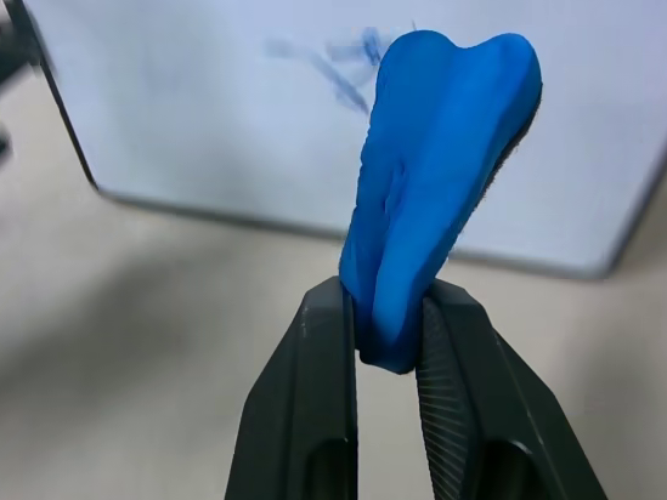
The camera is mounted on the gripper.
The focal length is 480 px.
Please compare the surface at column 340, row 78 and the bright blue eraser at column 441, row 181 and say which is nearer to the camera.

I'd say the bright blue eraser at column 441, row 181.

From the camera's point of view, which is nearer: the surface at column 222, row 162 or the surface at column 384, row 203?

The surface at column 384, row 203 is nearer.

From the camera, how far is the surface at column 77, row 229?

The camera is 27.8 cm from the surface at column 77, row 229.

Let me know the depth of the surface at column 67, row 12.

Depth: 20.6 cm.

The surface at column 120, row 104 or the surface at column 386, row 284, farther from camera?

The more distant is the surface at column 120, row 104.

